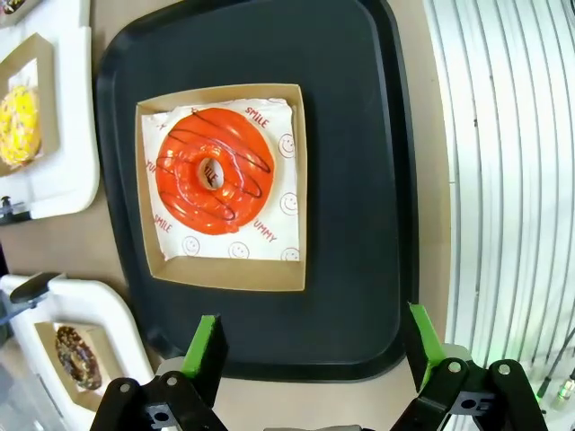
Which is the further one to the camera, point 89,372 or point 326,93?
point 89,372

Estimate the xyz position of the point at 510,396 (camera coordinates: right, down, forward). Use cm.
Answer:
(6.4, 5.0, 6.7)

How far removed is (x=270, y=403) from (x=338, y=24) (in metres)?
0.360

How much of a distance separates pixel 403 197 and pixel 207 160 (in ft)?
0.503

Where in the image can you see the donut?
(215, 171)

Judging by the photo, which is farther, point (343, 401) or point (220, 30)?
point (343, 401)

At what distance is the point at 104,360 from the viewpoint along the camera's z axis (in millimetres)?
321

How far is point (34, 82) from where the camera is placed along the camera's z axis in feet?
0.917

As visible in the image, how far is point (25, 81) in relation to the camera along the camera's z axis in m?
0.285

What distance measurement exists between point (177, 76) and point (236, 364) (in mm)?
275

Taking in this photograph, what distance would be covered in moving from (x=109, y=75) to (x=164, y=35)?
69mm

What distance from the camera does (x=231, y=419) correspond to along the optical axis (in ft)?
1.070

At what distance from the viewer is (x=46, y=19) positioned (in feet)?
0.861

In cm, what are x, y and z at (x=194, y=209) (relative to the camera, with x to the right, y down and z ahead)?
(-7.1, -0.8, 24.3)

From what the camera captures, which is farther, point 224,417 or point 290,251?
point 224,417

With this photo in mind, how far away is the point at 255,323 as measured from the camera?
0.286 meters

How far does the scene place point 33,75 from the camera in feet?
0.914

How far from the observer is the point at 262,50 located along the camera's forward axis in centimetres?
23.2
